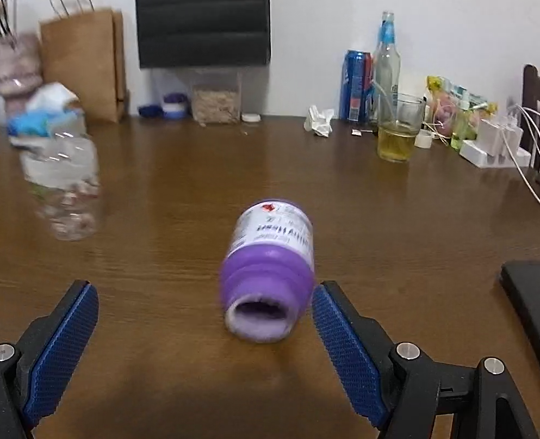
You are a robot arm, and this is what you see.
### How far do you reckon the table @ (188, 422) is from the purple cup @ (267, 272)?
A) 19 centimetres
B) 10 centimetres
B

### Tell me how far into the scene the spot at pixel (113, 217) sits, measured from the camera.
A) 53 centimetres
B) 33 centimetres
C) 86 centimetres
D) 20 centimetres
B

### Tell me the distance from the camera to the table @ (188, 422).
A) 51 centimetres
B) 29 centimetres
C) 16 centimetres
C

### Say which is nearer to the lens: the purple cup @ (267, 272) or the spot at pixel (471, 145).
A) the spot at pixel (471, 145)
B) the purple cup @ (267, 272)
B

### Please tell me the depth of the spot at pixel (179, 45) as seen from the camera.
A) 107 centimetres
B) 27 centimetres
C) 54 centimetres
C

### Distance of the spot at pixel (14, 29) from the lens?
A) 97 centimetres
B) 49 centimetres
B

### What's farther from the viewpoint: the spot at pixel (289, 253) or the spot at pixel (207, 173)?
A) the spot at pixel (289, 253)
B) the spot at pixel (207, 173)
B

